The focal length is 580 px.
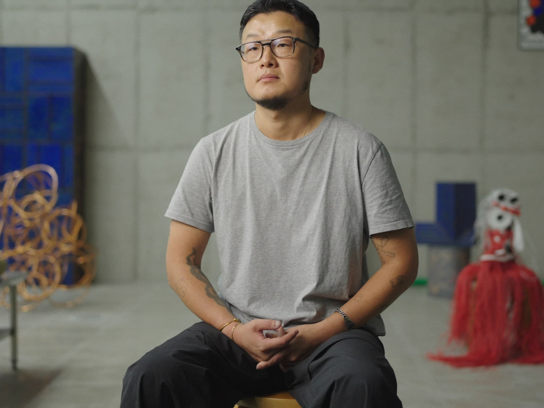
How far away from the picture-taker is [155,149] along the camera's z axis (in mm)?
5483

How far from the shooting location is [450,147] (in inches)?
214

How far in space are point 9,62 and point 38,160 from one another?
0.90m

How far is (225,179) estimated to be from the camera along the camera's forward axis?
1.58 m

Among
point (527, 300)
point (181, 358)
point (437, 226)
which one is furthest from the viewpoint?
point (437, 226)

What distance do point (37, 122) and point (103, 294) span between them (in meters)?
1.67

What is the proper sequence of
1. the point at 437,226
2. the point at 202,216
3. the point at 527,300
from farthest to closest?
the point at 437,226 > the point at 527,300 > the point at 202,216

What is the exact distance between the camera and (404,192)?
565 cm

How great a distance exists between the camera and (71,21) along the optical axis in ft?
17.7

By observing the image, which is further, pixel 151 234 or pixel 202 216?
pixel 151 234

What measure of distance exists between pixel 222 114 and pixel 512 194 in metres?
2.85

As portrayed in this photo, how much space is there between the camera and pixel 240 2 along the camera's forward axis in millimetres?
5398

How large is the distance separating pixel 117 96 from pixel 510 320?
13.0 feet

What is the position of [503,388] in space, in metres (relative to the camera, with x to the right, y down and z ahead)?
(1.05, 0.84, 2.64)

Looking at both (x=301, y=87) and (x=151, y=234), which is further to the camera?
(x=151, y=234)

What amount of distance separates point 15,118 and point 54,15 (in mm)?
1045

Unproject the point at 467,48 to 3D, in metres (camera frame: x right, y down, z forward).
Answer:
(1.83, -1.46, 5.42)

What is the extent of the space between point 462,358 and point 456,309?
0.30 meters

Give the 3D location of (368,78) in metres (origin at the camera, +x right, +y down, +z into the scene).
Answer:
(0.91, -1.18, 5.45)

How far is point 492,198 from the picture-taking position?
3609 mm

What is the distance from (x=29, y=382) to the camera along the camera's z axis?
271cm

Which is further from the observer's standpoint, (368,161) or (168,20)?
(168,20)

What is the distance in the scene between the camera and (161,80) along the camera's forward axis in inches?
215
